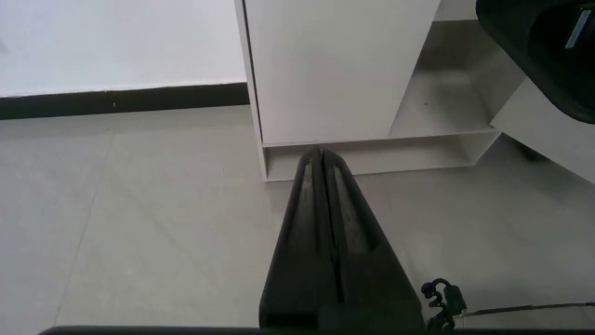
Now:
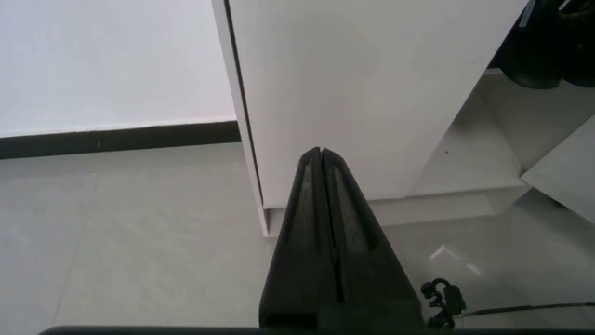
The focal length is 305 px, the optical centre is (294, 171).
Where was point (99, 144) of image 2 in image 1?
[114, 105]
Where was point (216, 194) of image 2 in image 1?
[220, 147]
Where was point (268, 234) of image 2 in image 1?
[267, 179]
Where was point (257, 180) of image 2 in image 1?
[258, 114]
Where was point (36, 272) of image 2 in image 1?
[64, 210]
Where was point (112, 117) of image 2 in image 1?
[128, 78]
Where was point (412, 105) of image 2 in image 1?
[384, 40]
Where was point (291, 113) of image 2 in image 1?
[286, 46]
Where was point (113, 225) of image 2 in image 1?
[130, 173]
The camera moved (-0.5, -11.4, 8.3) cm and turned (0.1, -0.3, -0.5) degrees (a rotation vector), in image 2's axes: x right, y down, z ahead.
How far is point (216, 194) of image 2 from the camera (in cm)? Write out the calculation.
In image 1: (220, 147)
Lens distortion: small
Corrected for the turn = (220, 147) rotated by (-0.1, 0.3, 0.5) degrees = (222, 147)
Shift in y = 147 - 194 = -47 px
Pixels from centre = 147 - 171 = -24 px
Depth = (focal length · move down - pixels from centre · move ahead) / shift = (305 · (-11.4) - (-24) · 8.3) / (-47) = (-3477 - (-199.2)) / (-47) = -3277.8 / (-47) = 69.7 cm
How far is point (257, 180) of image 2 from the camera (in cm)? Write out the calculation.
In image 1: (258, 114)
Lens distortion: small
Corrected for the turn = (258, 114) rotated by (-0.1, 0.3, 0.5) degrees = (260, 114)
Shift in y = 114 - 180 = -66 px
Pixels from centre = 114 - 171 = -57 px
Depth = (focal length · move down - pixels from centre · move ahead) / shift = (305 · (-11.4) - (-57) · 8.3) / (-66) = (-3477 - (-473.1)) / (-66) = -3003.9 / (-66) = 45.5 cm
